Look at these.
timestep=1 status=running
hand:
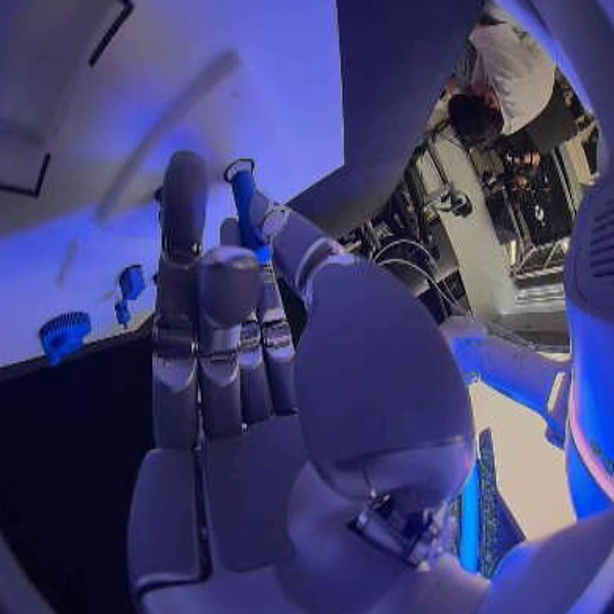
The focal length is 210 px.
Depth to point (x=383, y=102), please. Looks like 0.14 meters.
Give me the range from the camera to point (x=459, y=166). The depth is 1.97 meters.
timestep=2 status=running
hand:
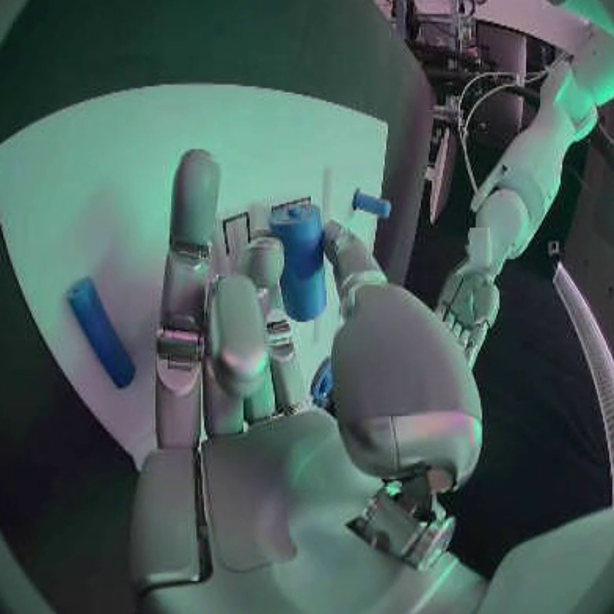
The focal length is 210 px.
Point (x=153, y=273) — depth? The camera is 0.10 meters from point (x=153, y=273).
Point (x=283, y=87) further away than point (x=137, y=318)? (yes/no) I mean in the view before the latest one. No.
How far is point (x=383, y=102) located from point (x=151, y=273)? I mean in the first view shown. Close to 0.25 meters.
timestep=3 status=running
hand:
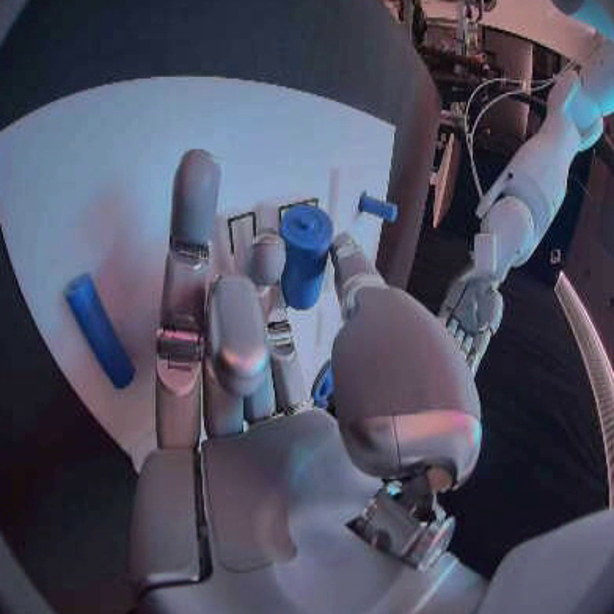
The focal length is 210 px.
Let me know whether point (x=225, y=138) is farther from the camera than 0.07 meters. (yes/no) Yes.
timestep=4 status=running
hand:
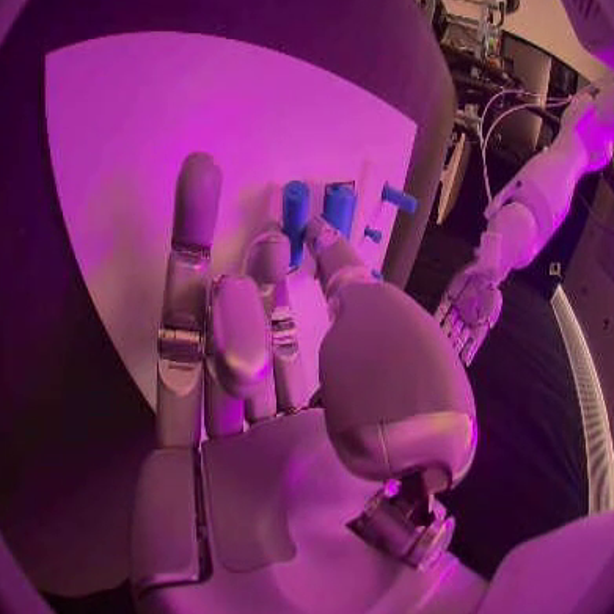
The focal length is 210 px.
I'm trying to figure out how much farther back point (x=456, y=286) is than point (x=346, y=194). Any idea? About 0.21 meters further away.
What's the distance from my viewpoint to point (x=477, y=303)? Somewhere near 0.31 meters.
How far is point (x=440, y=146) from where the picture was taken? Roughly 0.41 meters from the viewpoint.
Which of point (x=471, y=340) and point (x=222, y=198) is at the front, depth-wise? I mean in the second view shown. Should be point (x=222, y=198).
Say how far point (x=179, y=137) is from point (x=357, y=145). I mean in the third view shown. That's roughly 0.18 meters.
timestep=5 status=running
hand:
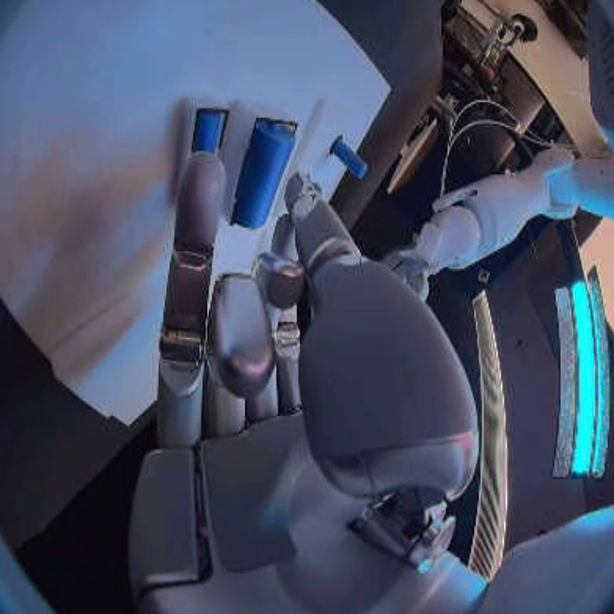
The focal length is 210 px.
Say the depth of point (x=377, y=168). Maybe 0.47 meters.
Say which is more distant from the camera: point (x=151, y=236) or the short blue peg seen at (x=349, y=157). The farther one is the short blue peg seen at (x=349, y=157).
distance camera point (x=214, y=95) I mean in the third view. It's 0.08 meters away.
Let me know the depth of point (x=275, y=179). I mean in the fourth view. I'd estimate 0.13 meters.
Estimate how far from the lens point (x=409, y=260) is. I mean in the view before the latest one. It's 0.58 meters away.
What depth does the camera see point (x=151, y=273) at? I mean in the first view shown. Approximately 0.17 meters.
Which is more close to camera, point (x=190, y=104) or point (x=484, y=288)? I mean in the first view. Closer: point (x=190, y=104)
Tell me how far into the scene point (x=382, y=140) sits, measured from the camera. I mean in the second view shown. That's 0.25 meters.
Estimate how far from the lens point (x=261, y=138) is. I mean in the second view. Roughly 0.12 meters.
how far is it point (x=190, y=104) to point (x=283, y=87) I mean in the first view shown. Around 0.05 meters, point to point.
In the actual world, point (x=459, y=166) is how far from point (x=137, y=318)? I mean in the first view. approx 3.09 meters
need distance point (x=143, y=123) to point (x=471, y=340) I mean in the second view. Estimated: 0.41 meters.
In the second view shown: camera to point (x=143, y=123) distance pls 0.07 meters.
